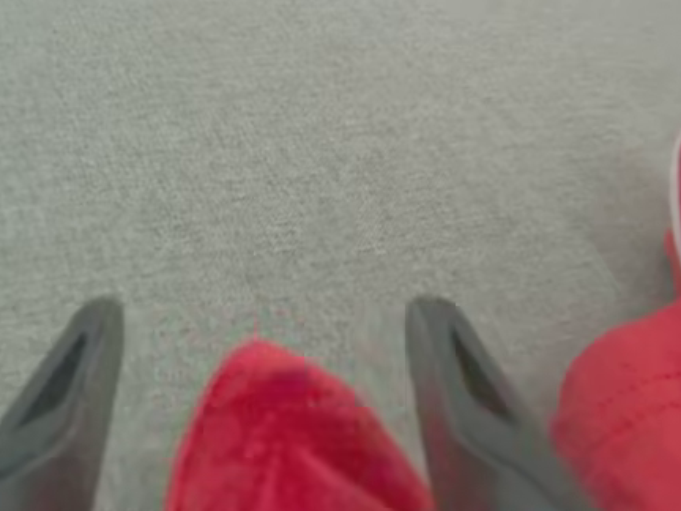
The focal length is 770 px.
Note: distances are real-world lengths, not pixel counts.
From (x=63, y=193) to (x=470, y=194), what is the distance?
111 mm

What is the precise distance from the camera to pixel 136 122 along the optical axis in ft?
0.69

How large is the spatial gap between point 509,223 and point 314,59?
89 mm

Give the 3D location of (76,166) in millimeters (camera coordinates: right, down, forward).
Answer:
(-67, -23, 191)

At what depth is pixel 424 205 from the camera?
0.702 ft

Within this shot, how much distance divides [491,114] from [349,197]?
74 millimetres

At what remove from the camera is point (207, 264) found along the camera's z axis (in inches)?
7.02

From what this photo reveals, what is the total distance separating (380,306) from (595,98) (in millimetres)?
143

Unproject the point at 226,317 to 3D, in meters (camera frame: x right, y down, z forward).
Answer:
(-0.026, 0.014, 0.169)

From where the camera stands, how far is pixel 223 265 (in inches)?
7.07

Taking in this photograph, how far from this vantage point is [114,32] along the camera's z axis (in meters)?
0.24

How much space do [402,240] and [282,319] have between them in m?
0.04

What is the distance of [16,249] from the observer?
16.6 centimetres

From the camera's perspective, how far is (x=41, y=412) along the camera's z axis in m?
0.09

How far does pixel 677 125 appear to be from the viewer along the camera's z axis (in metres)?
0.28

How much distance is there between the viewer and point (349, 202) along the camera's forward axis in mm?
207

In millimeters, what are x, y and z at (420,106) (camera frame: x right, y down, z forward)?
(25, -47, 252)
